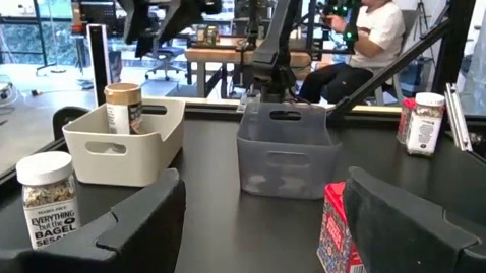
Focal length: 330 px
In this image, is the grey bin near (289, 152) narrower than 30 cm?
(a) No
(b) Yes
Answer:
b
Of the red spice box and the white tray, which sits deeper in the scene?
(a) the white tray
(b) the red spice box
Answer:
a
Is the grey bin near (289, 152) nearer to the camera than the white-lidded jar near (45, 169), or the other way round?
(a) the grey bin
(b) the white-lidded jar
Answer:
b
